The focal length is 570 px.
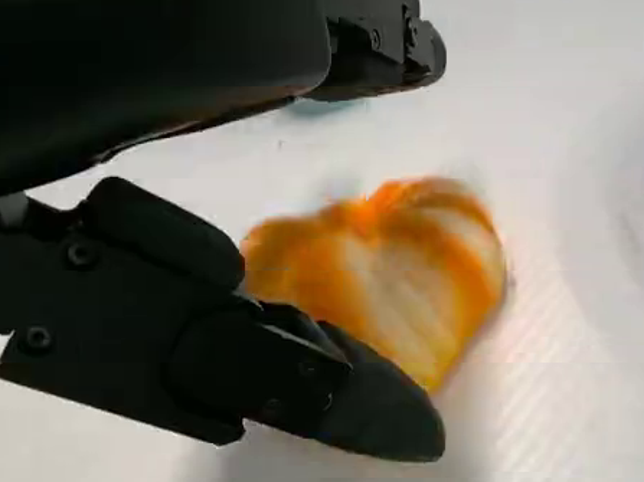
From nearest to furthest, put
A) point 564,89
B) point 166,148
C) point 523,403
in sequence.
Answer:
1. point 523,403
2. point 564,89
3. point 166,148

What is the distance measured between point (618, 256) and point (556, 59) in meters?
0.141

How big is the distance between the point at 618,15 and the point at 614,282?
0.187 metres

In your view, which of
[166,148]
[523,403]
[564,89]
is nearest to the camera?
[523,403]

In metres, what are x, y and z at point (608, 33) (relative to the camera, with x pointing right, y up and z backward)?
(0.157, 0.114, -0.301)

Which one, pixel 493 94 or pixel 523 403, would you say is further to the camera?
pixel 493 94

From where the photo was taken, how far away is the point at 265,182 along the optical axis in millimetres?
334

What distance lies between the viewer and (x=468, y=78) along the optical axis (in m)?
0.323

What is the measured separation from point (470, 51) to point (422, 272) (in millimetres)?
191

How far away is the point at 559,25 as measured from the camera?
1.063 feet

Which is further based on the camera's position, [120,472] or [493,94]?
[493,94]

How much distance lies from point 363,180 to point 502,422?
0.487 feet

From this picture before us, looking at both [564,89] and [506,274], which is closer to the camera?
[506,274]

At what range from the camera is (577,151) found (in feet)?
0.831

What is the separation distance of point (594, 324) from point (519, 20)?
224 millimetres

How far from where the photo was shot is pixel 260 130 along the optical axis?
378 mm

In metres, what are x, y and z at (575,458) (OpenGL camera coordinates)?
(0.077, -0.066, -0.170)

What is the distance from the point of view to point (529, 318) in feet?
0.687

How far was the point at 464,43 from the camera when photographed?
0.350m

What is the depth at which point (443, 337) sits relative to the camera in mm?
205

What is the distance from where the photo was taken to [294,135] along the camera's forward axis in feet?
1.161

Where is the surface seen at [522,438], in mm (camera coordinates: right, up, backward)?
(64, -64, -182)

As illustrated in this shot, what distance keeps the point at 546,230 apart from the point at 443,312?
0.063 metres
